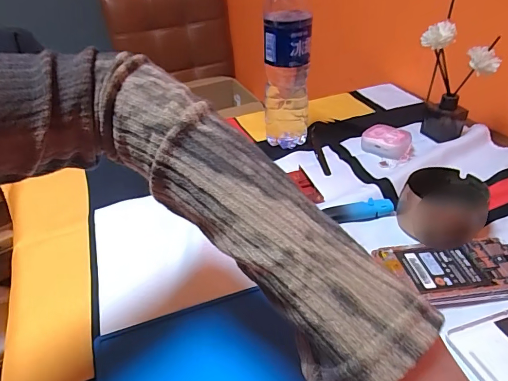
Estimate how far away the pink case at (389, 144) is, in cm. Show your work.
Edges: (361, 137), (412, 148)
Physical size ≈ 7.7 cm
Apparent size = √((412 - 361)² + (148 - 137)²) = 52 px
Focal length ≈ 390 px
Depth = focal length · physical size / apparent size = 390 · 7.7 / 52 = 57.8 cm
